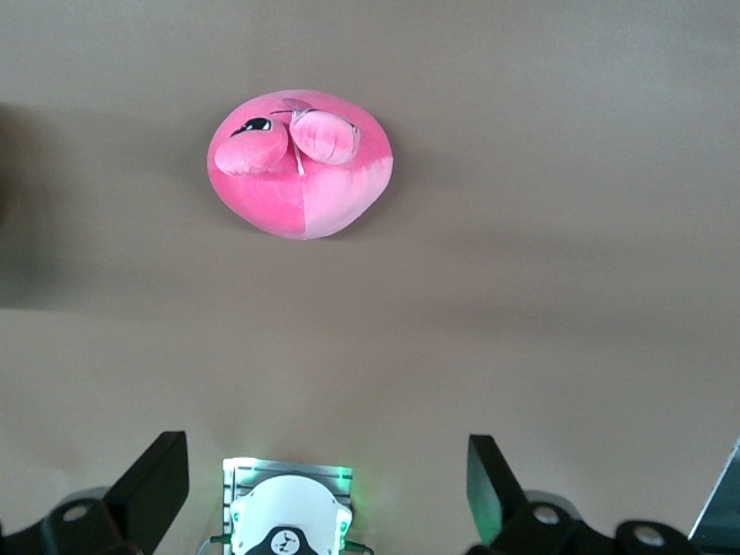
Question: which one is more distant the toy seen at (301, 166) or point (120, 533)
Answer: The toy seen at (301, 166).

Question: What's the distance to point (692, 228) from the camera position? Roughly is fine.
Answer: 60cm.

Question: If you stretched a string from the toy seen at (301, 166) straight to point (379, 372), how long would it be? Roughly is fine.
Answer: 35cm.

Question: What's the as-the-crow-flies distance from point (159, 92) to point (532, 188)? Roughly is fine.
Answer: 45cm.

Question: Given point (159, 92) and point (379, 372), return the one farther from the camera.
Answer: Point (379, 372).

Question: Give me the depth of point (1, 467). Roughly is fine.
Answer: 71cm.

Question: Work out whether point (202, 390) or point (532, 188) is the more distant one.
Answer: Point (202, 390).

